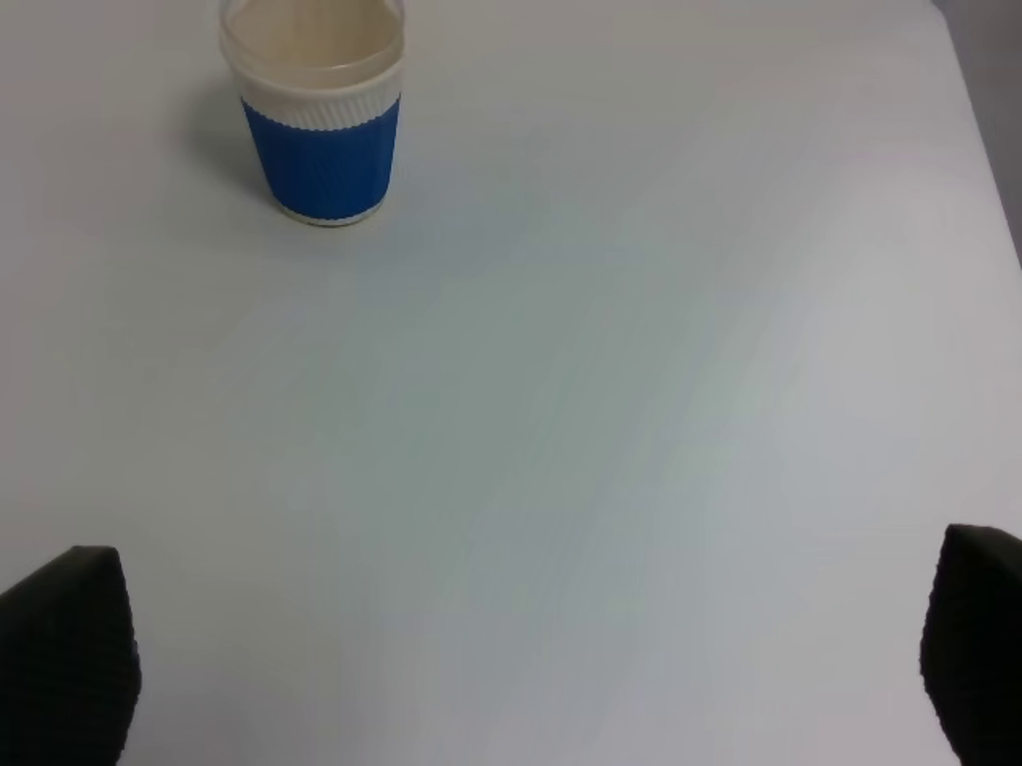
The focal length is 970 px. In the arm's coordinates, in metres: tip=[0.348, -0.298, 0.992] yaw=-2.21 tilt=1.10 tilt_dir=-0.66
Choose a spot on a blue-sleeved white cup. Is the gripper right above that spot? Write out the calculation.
Blue-sleeved white cup: at (315, 110)
Going straight down, the gripper lands: below the image
Gap right in the image ≈ -0.058 m
Gap up in the image ≈ 0.221 m
Image right, in the arm's axes = (cos(yaw), sin(yaw)) = (cos(-2.21), sin(-2.21)) = (-0.597, -0.803)
Image up, in the arm's axes = (-sin(yaw), cos(yaw)) = (0.803, -0.597)
Move = gap right × image right + gap up × image up = -0.058 × (-0.597, -0.803) + 0.221 × (0.803, -0.597) = (0.212, -0.085) m
Goal = tip + move = (0.348, -0.298) + (0.212, -0.085) = (0.560, -0.383) m
Length of the move = √(0.212² + (-0.085)²) = 0.228 m
Lined up (within 0.02 m)? 0.228 ≥ 0.02, so no
